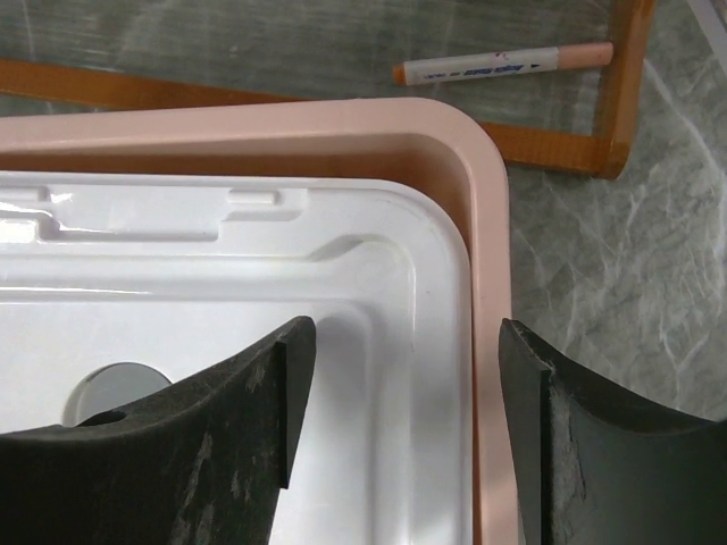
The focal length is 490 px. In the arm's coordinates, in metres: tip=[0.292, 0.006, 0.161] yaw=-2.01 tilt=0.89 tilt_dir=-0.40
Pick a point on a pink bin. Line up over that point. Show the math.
Pink bin: pixel (404, 141)
Spot straight below the gripper: (406, 332)
Gap right in the image ~ -0.002 m
Gap up in the image ~ 0.063 m
Image right, in the arm's axes = (cos(yaw), sin(yaw)) = (cos(-2.01), sin(-2.01)) = (-0.425, -0.905)
Image up, in the arm's axes = (-sin(yaw), cos(yaw)) = (0.905, -0.425)
Move = gap right * image right + gap up * image up = -0.002 * (-0.425, -0.905) + 0.063 * (0.905, -0.425) = (0.058, -0.025) m
New position = tip + move = (0.292, 0.006) + (0.058, -0.025) = (0.350, -0.019) m
Distance to move = sqrt(0.058**2 + (-0.025)**2) = 0.063 m
Already lined up (within 0.02 m)? 0.063 >= 0.02, so no
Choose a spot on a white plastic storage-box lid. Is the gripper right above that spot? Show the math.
White plastic storage-box lid: pixel (107, 269)
Spot straight below the gripper: (406, 332)
Gap right in the image ~ -0.092 m
Gap up in the image ~ 0.019 m
Image right, in the arm's axes = (cos(yaw), sin(yaw)) = (cos(-2.01), sin(-2.01)) = (-0.425, -0.905)
Image up, in the arm's axes = (-sin(yaw), cos(yaw)) = (0.905, -0.425)
Move = gap right * image right + gap up * image up = -0.092 * (-0.425, -0.905) + 0.019 * (0.905, -0.425) = (0.056, 0.075) m
New position = tip + move = (0.292, 0.006) + (0.056, 0.075) = (0.348, 0.081) m
Distance to move = sqrt(0.056**2 + 0.075**2) = 0.094 m
Lined up (within 0.02 m)? 0.094 >= 0.02, so no
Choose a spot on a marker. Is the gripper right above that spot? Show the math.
Marker: pixel (585, 56)
Spot straight below the gripper: (406, 332)
Gap right in the image ~ 0.089 m
Gap up in the image ~ 0.142 m
Image right, in the arm's axes = (cos(yaw), sin(yaw)) = (cos(-2.01), sin(-2.01)) = (-0.425, -0.905)
Image up, in the arm's axes = (-sin(yaw), cos(yaw)) = (0.905, -0.425)
Move = gap right * image right + gap up * image up = 0.089 * (-0.425, -0.905) + 0.142 * (0.905, -0.425) = (0.091, -0.141) m
New position = tip + move = (0.292, 0.006) + (0.091, -0.141) = (0.383, -0.135) m
Distance to move = sqrt(0.091**2 + (-0.141)**2) = 0.168 m
Lined up (within 0.02 m)? 0.168 >= 0.02, so no
